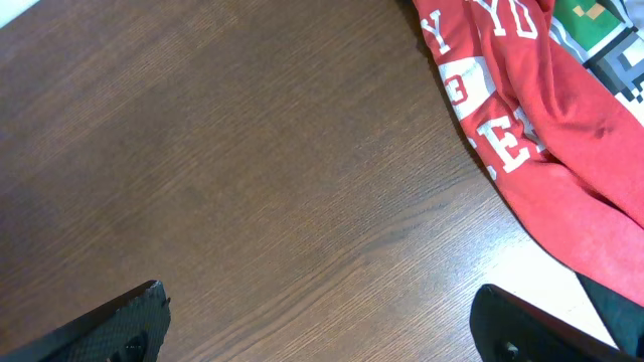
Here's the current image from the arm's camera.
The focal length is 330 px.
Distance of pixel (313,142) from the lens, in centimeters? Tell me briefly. The camera is separated from pixel (313,142) by 32.8 cm.
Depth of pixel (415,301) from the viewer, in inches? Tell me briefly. Relative to the camera, pixel (415,301) sits at a depth of 12.3 in.
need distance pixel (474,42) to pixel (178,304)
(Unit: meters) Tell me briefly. As the crow flies, pixel (474,42) to pixel (178,304) is 0.378 m.
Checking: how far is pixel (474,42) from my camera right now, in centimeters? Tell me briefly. Seen from the camera, pixel (474,42) lies at a depth of 30.2 cm.
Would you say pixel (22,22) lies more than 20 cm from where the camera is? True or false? true
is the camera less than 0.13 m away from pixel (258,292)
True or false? false
